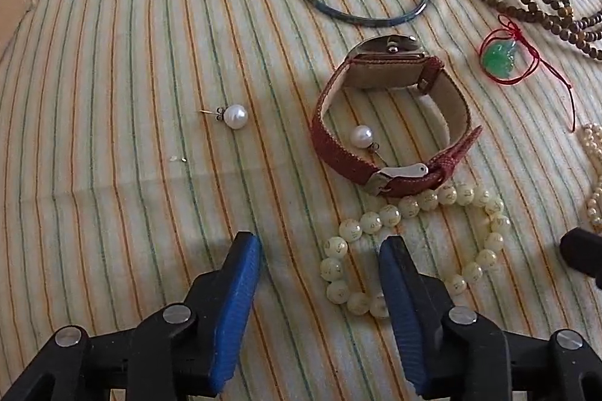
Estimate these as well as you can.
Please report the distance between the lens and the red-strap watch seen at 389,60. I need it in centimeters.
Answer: 13.4 centimeters
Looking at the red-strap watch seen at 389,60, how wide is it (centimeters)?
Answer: 5.4 centimeters
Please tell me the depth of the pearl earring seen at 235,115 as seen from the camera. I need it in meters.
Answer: 0.131 meters
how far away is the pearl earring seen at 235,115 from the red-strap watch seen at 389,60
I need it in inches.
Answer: 2.4 inches
